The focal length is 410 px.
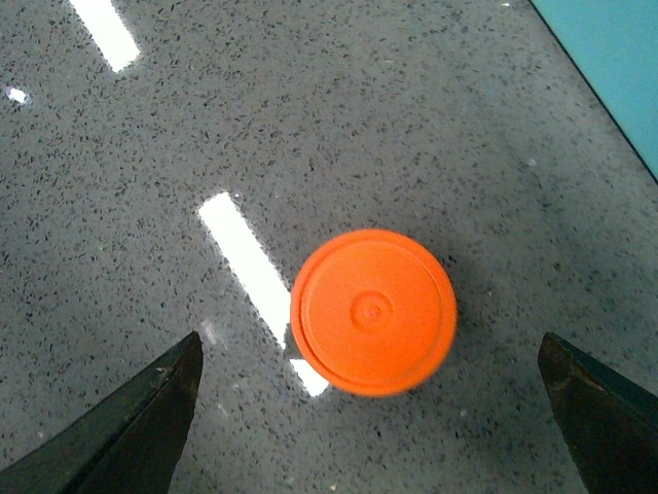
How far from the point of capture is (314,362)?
11.1cm

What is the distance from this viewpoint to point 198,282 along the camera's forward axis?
0.20m

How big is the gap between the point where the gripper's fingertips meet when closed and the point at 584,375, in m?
0.05

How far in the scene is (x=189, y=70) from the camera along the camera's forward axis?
7.89 inches

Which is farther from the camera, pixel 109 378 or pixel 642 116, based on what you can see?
pixel 109 378

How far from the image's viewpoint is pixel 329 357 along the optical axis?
0.363 ft

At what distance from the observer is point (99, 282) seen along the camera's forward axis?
200mm

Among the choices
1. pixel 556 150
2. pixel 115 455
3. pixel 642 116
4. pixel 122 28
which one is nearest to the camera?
pixel 115 455

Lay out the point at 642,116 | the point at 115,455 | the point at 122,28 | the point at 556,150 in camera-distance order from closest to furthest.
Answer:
the point at 115,455 < the point at 642,116 < the point at 556,150 < the point at 122,28

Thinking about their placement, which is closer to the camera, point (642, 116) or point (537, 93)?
point (642, 116)

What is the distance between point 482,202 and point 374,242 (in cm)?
9.5

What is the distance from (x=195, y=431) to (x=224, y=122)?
148 mm

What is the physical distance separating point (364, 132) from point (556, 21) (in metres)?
0.09

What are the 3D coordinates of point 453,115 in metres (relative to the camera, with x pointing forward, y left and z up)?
(0.188, -0.057, 0.063)

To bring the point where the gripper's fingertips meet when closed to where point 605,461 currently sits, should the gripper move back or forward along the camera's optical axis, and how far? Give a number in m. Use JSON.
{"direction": "back", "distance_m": 0.021}

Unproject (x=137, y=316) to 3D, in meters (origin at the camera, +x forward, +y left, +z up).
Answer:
(0.197, 0.093, -0.031)

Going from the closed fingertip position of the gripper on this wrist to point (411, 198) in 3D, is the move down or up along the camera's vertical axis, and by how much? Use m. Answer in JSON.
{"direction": "up", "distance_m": 0.047}

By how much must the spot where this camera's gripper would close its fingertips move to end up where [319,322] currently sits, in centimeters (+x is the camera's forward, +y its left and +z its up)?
(1.1, 1.1, 0.3)

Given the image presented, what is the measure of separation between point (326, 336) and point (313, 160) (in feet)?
0.35

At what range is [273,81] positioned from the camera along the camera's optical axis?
0.20 metres

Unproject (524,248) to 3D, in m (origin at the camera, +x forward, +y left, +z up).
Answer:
(0.183, -0.088, 0.002)

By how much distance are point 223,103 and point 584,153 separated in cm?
16.9

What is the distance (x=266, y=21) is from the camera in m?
0.20

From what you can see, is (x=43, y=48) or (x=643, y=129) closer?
(x=643, y=129)

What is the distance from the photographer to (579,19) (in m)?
0.16

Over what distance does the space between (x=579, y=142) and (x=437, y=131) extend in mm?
63

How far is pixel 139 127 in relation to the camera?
20.2 cm
